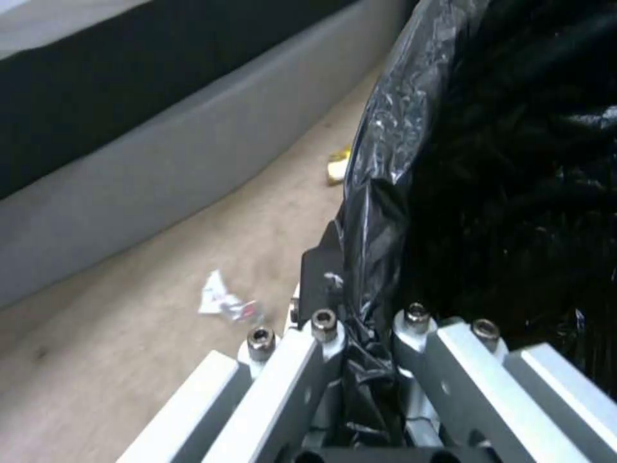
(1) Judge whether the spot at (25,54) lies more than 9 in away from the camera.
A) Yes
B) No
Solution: A)
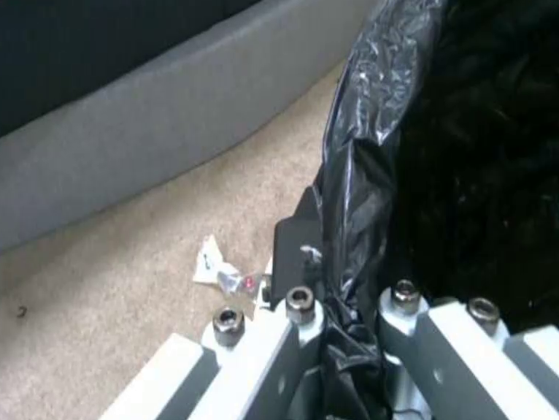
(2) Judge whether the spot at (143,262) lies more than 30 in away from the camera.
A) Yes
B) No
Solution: B)
